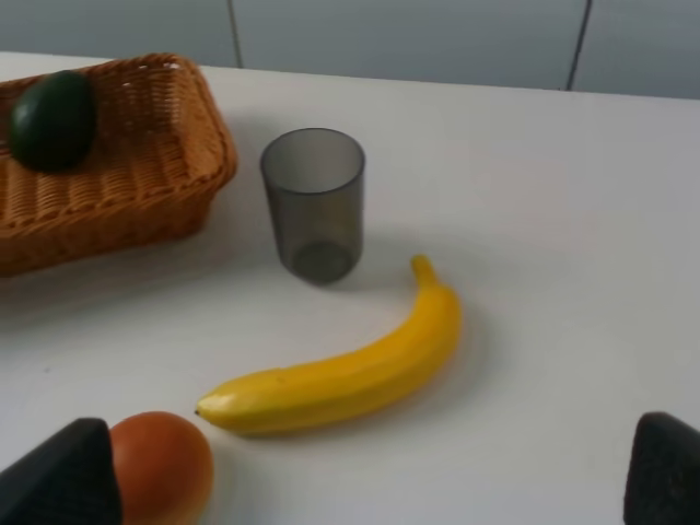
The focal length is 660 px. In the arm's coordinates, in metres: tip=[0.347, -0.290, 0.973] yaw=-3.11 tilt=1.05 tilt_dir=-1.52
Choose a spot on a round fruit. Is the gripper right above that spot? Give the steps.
Round fruit: at (165, 465)
Going straight down, the gripper lands: below the image
Gap right in the image ≈ -0.108 m
Gap up in the image ≈ 0.081 m
Image right, in the arm's axes = (cos(yaw), sin(yaw)) = (cos(-3.11), sin(-3.11)) = (-1.000, -0.032)
Image up, in the arm's axes = (-sin(yaw), cos(yaw)) = (0.032, -1.000)
Move = gap right × image right + gap up × image up = -0.108 × (-1.000, -0.032) + 0.081 × (0.032, -1.000) = (0.111, -0.078) m
New position = tip + move = (0.347, -0.290) + (0.111, -0.078) = (0.458, -0.368) m
Distance to move = √(0.111² + (-0.078)²) = 0.136 m
Lined up (within 0.02 m)? 0.136 ≥ 0.02, so no
